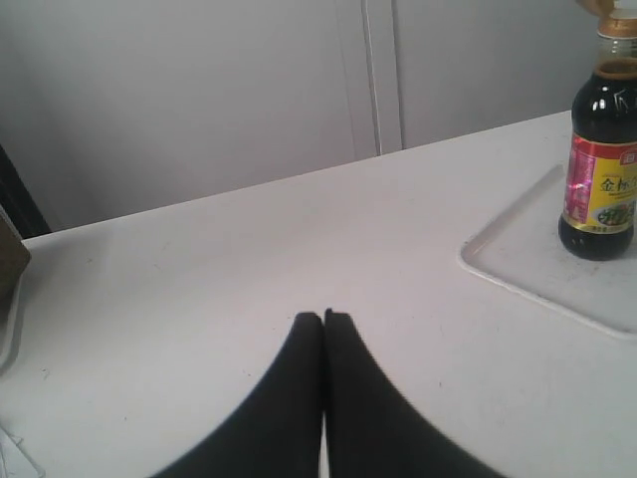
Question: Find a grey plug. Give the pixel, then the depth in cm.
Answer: This photo doesn't show any grey plug.

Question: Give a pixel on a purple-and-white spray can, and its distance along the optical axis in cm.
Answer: I can't spot any purple-and-white spray can.

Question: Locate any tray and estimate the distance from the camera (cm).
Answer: x=518, y=263, 50.5 cm

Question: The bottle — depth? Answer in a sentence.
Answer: I'd say 43.3 cm.

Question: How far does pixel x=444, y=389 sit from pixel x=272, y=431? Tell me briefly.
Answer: Somewhere around 36.2 cm.

